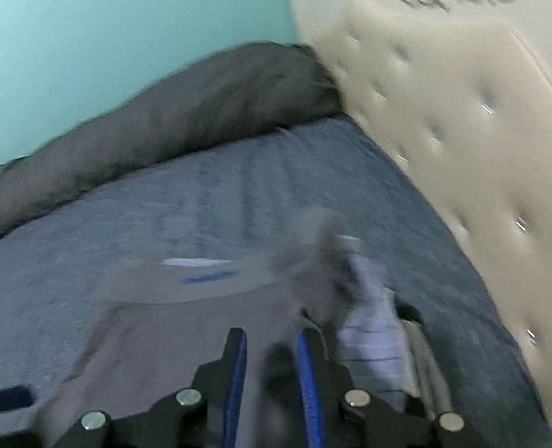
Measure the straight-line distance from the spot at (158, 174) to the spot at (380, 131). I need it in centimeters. Best guess: 56.0 cm.
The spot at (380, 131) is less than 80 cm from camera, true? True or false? True
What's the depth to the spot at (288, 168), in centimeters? Roughly 65.3 cm.
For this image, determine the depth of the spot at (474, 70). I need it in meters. 0.263 m.
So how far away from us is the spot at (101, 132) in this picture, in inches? 30.5 in from the camera.
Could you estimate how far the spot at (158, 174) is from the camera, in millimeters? That's 777 mm.
